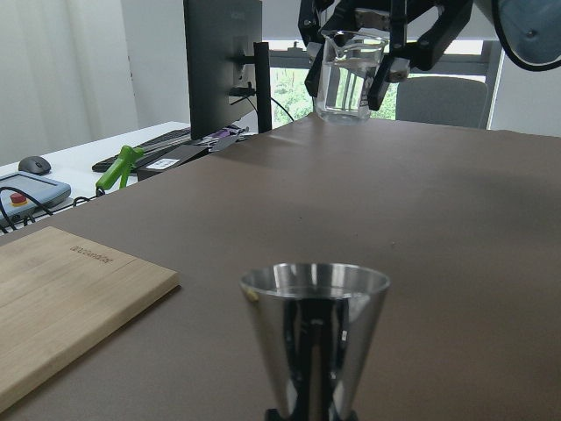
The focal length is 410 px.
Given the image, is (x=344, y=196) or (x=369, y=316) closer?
(x=369, y=316)

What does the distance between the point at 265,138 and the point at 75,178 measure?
1.701 ft

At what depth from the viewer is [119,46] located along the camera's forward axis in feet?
7.17

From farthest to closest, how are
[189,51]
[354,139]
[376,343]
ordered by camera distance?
[354,139] > [189,51] > [376,343]

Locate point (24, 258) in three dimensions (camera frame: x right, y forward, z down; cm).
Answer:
(-30.7, 48.8, 5.4)

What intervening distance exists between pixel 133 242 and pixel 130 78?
195.9 centimetres

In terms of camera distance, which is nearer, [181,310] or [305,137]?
[181,310]

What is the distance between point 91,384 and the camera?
336mm

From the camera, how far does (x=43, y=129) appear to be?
2.55 metres

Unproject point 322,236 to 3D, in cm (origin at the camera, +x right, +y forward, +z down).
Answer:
(5.8, 57.4, 3.3)

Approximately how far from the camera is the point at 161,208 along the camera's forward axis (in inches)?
26.21

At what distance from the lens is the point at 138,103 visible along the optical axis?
7.582 feet

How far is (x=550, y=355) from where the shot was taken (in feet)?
1.19

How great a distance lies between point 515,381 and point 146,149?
3.369ft

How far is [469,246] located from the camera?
1.786 feet

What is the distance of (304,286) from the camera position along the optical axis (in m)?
0.15

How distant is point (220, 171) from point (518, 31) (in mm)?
580

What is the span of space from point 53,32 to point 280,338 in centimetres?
269.0

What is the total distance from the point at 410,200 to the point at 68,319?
21.03 inches

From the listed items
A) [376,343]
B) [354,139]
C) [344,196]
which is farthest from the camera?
[354,139]

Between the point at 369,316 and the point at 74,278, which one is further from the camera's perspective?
the point at 74,278

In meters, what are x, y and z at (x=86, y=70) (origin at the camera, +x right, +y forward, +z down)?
(-1.115, 2.331, -0.815)

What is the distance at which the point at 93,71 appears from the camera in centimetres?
231.5
